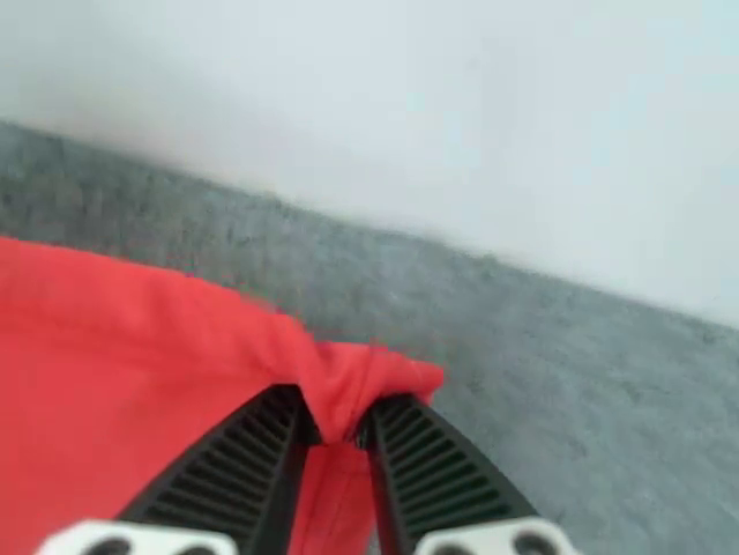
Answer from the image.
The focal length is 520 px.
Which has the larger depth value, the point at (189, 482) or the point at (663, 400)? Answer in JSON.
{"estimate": "point at (663, 400)"}
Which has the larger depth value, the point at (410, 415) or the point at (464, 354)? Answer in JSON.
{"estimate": "point at (464, 354)"}
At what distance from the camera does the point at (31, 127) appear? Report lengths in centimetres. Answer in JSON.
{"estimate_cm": 30}
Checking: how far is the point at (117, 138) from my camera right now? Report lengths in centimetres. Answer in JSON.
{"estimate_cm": 30}
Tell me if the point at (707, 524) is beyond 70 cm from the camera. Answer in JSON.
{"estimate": false}
